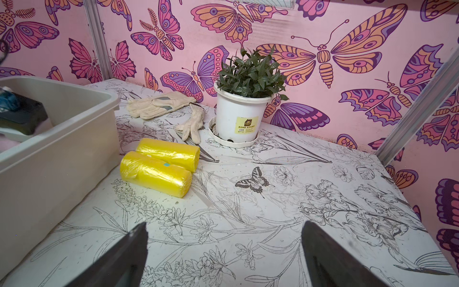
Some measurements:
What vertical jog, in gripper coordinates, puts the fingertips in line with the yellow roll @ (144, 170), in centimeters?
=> 9.3 cm down
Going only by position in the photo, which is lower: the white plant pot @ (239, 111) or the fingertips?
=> the fingertips
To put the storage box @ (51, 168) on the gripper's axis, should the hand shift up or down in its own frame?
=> down
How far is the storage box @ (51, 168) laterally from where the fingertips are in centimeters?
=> 21.9 cm left
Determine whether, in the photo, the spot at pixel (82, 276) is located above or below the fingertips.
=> below
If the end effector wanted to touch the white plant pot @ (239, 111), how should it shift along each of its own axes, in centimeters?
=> 3.3 cm right, 3.2 cm down, 33.9 cm forward
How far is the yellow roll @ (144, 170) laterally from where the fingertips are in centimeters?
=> 15.4 cm left
